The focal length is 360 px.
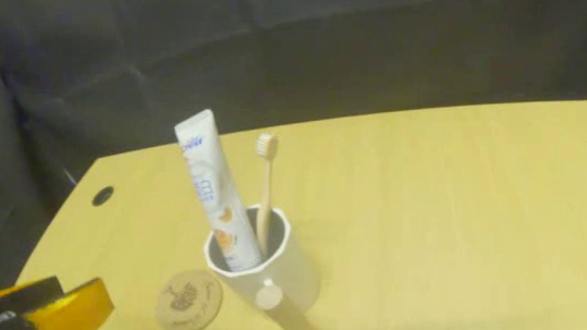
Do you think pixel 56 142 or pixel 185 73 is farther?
pixel 56 142

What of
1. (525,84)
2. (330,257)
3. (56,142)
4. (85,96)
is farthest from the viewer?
(56,142)

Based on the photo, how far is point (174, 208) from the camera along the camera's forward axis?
1.703 ft

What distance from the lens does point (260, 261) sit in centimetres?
28.6

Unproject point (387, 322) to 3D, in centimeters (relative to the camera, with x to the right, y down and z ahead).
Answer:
(8.1, 16.2, 27.9)

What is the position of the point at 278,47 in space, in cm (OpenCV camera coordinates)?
(-3.1, -22.4, 56.1)

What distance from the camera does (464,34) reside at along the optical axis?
462 mm

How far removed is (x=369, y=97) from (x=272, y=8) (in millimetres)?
237

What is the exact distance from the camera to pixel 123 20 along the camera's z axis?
23.02 inches

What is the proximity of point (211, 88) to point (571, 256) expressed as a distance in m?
0.64

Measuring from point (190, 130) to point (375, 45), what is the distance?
1.195ft

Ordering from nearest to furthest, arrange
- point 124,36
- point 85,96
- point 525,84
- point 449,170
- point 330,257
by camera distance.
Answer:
1. point 330,257
2. point 449,170
3. point 525,84
4. point 124,36
5. point 85,96

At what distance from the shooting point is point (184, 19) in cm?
56.3

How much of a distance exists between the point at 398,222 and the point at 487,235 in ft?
0.33

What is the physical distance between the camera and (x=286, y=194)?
1.546 feet

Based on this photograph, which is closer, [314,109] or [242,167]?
[242,167]

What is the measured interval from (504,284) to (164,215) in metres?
0.47

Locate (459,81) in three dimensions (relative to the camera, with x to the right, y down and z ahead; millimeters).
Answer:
(265, -163, 517)

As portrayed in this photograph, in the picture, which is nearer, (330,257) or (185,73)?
(330,257)

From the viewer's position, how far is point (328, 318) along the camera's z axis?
303mm

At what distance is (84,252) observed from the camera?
50.8 centimetres

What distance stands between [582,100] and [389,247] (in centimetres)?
45.9

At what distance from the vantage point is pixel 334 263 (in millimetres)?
355
